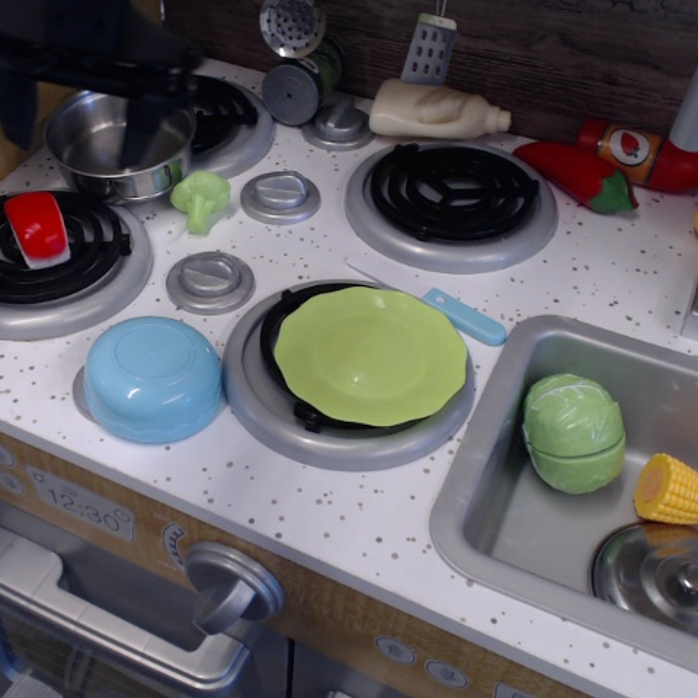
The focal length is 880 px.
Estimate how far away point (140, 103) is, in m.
0.39
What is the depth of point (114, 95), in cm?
39.6
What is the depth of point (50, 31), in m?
0.36
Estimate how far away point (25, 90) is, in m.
0.41
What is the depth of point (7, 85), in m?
0.38
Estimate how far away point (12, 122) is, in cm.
40.3
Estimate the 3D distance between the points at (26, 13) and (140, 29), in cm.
4.7
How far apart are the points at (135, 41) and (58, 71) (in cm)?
3.7
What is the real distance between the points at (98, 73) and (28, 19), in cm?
3.6
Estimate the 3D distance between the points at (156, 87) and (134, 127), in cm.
2.2
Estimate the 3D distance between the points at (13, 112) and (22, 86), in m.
0.01
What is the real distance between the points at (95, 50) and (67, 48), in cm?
1.2
